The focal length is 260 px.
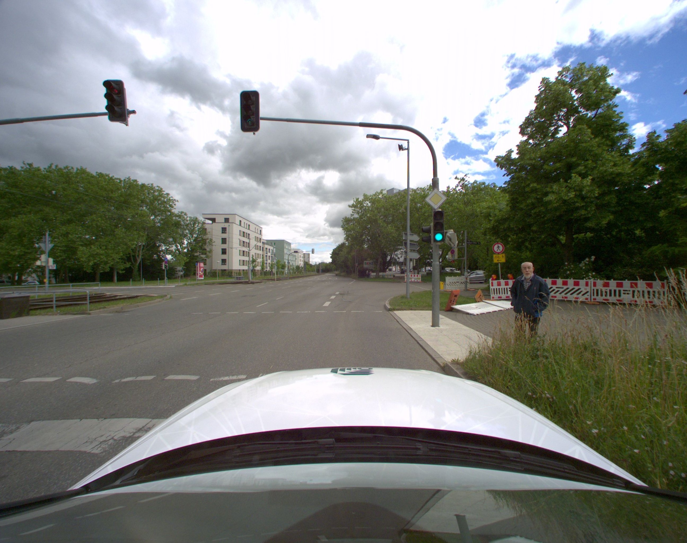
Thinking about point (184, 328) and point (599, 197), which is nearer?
point (184, 328)

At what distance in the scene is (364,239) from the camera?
42.8m

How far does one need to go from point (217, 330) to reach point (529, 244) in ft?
65.8

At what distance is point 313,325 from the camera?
763 cm

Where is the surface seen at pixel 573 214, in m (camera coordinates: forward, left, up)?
(11.40, -10.00, 2.41)

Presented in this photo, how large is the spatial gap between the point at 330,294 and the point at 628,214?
1523 cm

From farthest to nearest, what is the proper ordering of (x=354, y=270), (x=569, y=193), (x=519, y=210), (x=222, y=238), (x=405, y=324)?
(x=222, y=238) → (x=354, y=270) → (x=519, y=210) → (x=569, y=193) → (x=405, y=324)

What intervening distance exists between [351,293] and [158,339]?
1229 centimetres

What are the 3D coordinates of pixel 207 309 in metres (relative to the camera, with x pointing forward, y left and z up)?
(10.99, 6.01, -1.68)

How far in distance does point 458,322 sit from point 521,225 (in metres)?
12.2

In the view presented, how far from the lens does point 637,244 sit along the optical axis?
1388 cm

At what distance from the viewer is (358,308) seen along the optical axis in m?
10.7

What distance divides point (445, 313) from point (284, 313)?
588cm

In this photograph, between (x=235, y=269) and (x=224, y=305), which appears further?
(x=235, y=269)

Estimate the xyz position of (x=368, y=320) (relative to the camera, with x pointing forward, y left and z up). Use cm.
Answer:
(818, -65, -157)

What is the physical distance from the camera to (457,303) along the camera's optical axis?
35.5 feet

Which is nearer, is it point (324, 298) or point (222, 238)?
point (324, 298)

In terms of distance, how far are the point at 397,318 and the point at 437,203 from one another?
366cm

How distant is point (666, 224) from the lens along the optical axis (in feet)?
35.1

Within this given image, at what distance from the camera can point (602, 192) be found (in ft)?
38.1

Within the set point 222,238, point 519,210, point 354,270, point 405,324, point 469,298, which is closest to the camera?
point 405,324

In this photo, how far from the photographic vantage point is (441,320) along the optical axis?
25.2 feet

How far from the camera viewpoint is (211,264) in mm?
71990
